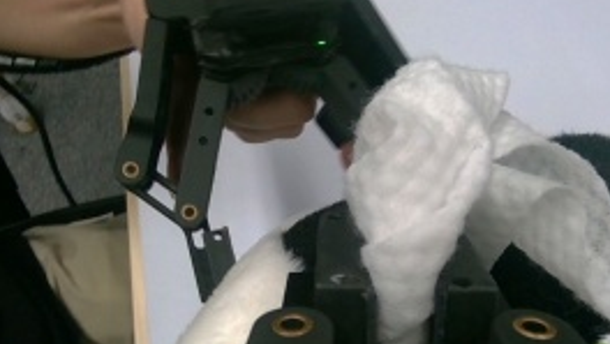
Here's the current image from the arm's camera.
Distance of the spot at column 197, row 195 from the lens, in m? Leave out the unit.
0.16

I want to know how far the spot at column 255, row 56 is from the camera. I need it in m. Leave out the unit.
0.17

I wonder if the spot at column 139, row 141 is further away from the camera than the spot at column 486, row 305. Return a boolean.
true

how far away is the spot at column 204, row 79 from the camera in this shot
I need it in m. Leave out the unit.
0.17

What's the 3D distance the spot at column 255, row 56 to the spot at column 197, row 195, in m? Leave out the unit.
0.05

camera to the spot at column 322, row 95 distance pls
I need it in m. Leave out the unit.
0.18

In the actual world, the spot at column 56, row 132 is how far from the spot at column 139, row 141, in m? Leave out the unit.
1.24

the depth at the spot at column 56, row 132, in m? Leave out the unit.
1.27

